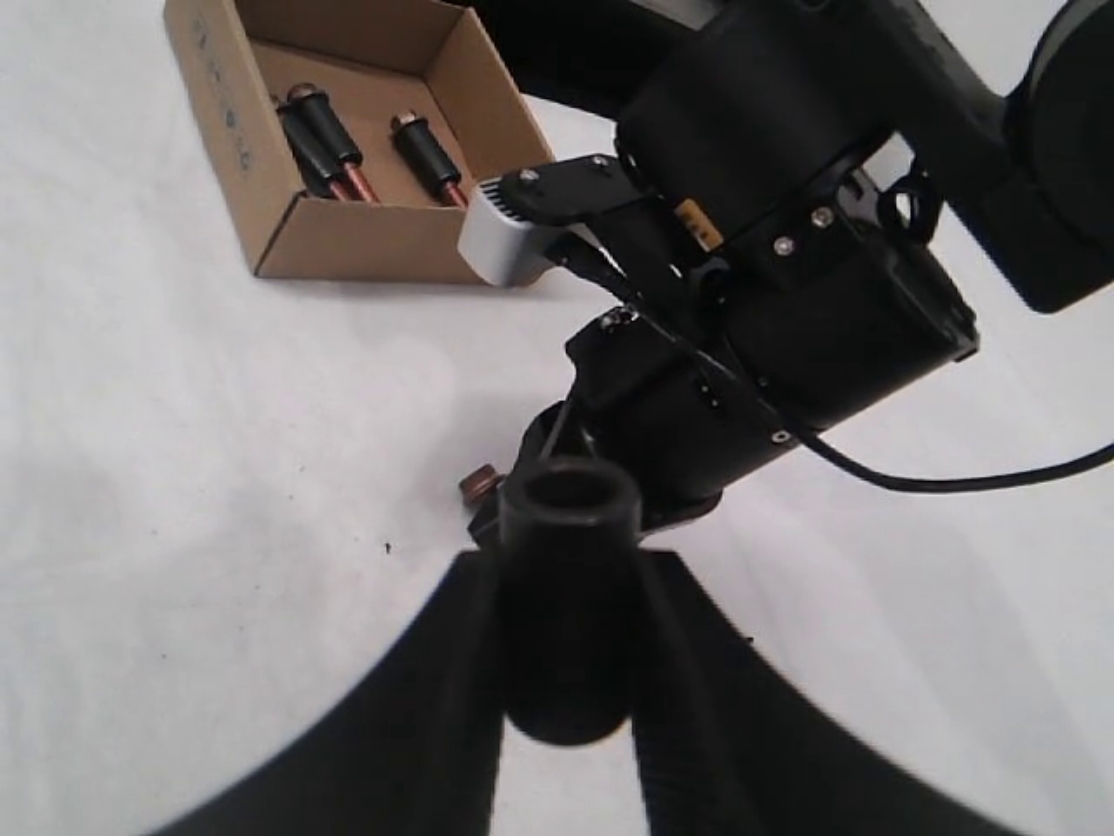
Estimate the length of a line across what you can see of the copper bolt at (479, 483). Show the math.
Actual size ~ 1.7 cm
Edge pixels: (463, 499), (495, 470)
Size in the image = sqrt((495 - 463)**2 + (499 - 470)**2) = 43 px
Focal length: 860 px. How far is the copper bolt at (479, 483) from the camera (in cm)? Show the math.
Distance from the camera = focal length * actual size / size in the image = 860 * 1.7 / 43 = 34.0 cm
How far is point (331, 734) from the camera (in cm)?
7.4
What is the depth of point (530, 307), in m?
0.43
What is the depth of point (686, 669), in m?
0.08
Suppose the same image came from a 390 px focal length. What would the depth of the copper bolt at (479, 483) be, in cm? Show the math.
Distance from the camera = focal length * actual size / size in the image = 390 * 1.7 / 43 = 15.4 cm
